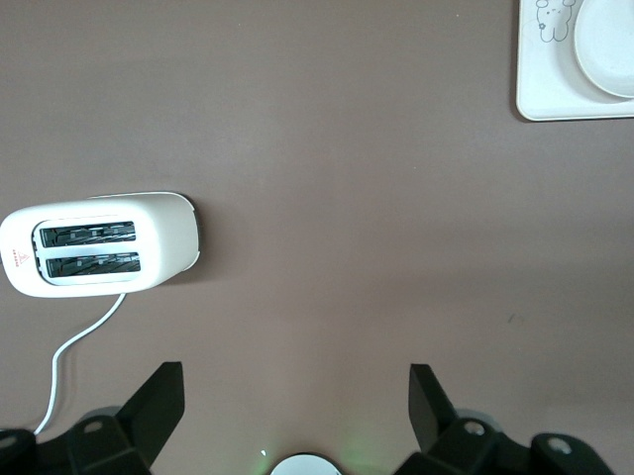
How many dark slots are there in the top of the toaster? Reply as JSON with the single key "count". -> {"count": 2}
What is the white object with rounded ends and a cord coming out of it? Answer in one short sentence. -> It is a toaster.
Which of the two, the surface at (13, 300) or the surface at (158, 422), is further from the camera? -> surface at (13, 300)
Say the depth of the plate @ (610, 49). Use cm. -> 60.2
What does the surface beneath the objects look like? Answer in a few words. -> A plain, smooth greyish-brown surface
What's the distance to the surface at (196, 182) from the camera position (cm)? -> 64.6
